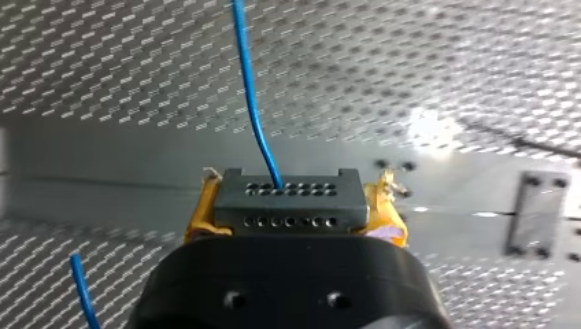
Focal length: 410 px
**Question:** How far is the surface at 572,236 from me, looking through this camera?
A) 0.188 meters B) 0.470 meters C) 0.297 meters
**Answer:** B)

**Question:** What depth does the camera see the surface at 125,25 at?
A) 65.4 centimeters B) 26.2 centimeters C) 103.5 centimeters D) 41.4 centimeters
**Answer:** D)

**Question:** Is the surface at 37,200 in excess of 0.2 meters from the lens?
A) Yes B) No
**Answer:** A)

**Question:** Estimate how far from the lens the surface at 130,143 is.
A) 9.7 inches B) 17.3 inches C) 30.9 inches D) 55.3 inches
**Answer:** B)

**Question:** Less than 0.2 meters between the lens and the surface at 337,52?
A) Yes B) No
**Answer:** B)

